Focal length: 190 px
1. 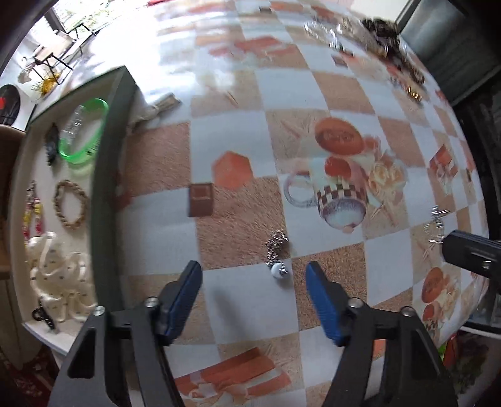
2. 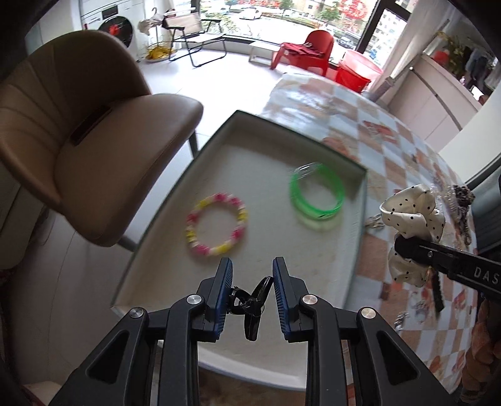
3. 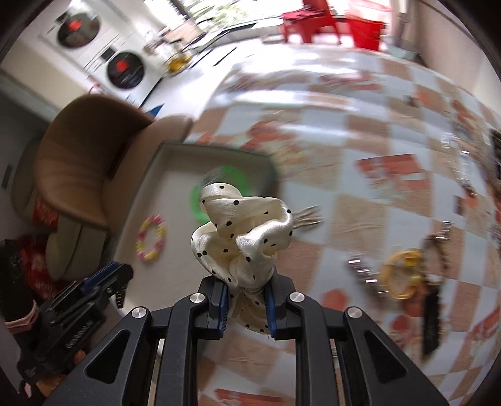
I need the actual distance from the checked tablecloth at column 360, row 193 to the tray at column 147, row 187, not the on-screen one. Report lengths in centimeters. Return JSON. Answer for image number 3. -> {"value_cm": 31.4}
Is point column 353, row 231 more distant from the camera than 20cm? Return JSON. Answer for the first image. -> {"value": false}
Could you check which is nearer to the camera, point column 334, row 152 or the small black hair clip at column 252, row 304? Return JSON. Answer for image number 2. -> {"value": "small black hair clip at column 252, row 304"}
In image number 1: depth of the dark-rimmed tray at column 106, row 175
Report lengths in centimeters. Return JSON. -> {"value_cm": 12.2}
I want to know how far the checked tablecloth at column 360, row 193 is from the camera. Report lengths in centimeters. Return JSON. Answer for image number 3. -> {"value_cm": 19.1}
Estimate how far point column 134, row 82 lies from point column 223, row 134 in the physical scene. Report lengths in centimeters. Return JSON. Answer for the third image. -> {"value_cm": 213.8}
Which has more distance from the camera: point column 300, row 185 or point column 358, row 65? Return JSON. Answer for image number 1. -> {"value": "point column 358, row 65"}
